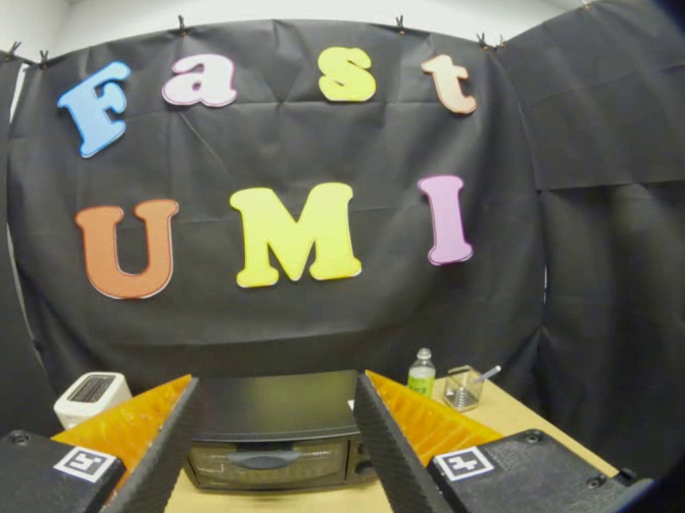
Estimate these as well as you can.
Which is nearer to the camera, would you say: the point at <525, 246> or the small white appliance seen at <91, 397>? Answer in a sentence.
The point at <525, 246> and the small white appliance seen at <91, 397> differ in depth, and the closer of them is the small white appliance seen at <91, 397>.
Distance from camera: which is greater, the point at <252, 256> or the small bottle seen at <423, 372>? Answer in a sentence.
Of the point at <252, 256> and the small bottle seen at <423, 372>, the more remote from the camera is the point at <252, 256>.
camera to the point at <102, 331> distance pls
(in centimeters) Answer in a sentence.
The point at <102, 331> has a depth from the camera of 74.9 centimeters.
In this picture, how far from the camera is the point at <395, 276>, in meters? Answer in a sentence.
From the lens, the point at <395, 276> is about 0.972 meters away.
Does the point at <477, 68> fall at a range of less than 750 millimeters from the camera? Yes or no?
no
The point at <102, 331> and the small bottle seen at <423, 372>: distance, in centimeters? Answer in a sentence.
The 3D distance between the point at <102, 331> and the small bottle seen at <423, 372> comes to 88.2 centimeters.
